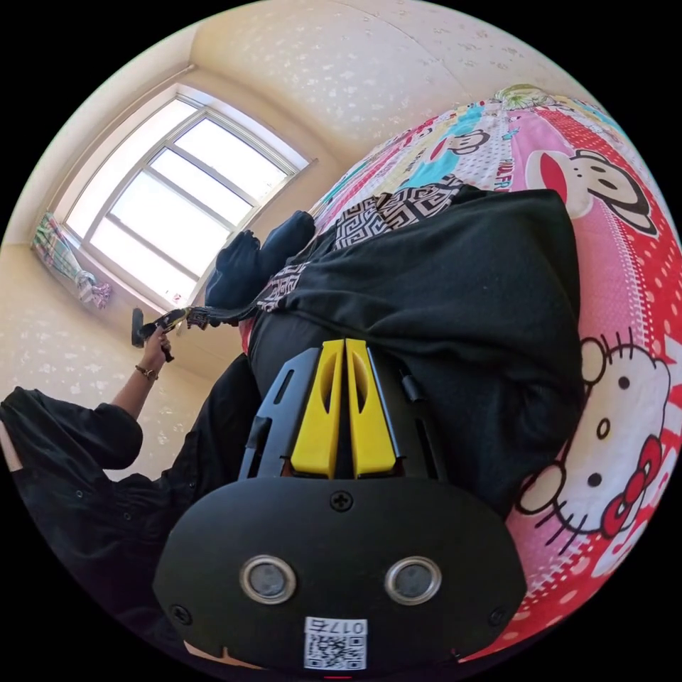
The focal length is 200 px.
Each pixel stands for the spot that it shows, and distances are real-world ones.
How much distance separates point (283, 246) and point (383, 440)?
0.62m

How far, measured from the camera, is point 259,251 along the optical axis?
609 millimetres

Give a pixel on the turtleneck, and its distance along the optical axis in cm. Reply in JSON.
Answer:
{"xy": [440, 299], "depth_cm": 10.1}

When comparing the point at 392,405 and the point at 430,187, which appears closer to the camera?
the point at 392,405

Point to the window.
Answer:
(170, 214)

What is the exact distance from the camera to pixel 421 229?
134 millimetres

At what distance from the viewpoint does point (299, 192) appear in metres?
1.23

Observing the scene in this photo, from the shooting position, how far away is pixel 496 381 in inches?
2.61

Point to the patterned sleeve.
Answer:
[277,285]

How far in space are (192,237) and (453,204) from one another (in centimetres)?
170.0

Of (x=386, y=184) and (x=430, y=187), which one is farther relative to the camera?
(x=386, y=184)

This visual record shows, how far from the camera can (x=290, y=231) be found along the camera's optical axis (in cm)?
53.1

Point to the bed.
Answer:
(624, 299)

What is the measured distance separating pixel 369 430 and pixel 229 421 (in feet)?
1.23

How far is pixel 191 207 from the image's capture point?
1.01 meters

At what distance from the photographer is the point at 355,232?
258mm

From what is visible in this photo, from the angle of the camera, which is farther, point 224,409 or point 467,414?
point 224,409

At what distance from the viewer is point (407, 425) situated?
0.07 metres

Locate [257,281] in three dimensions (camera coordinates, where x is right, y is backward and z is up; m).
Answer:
(-0.277, -0.600, 0.218)

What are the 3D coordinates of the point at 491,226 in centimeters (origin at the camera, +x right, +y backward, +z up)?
(8.4, -8.0, 6.8)

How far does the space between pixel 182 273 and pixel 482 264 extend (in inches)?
67.14
